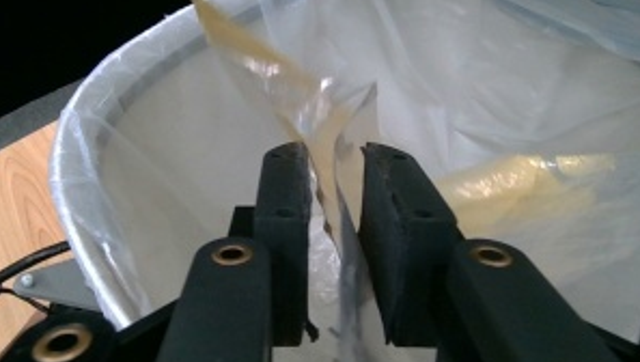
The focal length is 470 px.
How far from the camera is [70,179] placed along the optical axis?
14.1cm

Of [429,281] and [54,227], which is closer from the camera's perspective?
[429,281]

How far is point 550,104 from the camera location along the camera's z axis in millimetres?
213

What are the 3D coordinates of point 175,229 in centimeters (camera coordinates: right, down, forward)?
(-7.0, 2.3, 22.4)

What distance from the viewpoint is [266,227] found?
3.17 inches

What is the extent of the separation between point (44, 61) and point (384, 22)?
1179 mm

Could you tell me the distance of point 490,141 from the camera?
9.85 inches

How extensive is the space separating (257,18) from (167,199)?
0.09 metres

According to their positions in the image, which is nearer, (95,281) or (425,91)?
(95,281)

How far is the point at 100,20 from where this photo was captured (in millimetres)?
1120

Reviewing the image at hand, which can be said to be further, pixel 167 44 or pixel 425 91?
pixel 425 91

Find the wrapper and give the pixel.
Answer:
(322, 141)

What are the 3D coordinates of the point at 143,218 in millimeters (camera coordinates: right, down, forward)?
(-75, 16, 195)

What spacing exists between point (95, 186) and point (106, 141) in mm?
29

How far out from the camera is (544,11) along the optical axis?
17.9 centimetres

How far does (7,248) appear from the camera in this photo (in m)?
0.41

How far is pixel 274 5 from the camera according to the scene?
0.21 m

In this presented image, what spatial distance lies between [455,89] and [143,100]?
0.16 meters
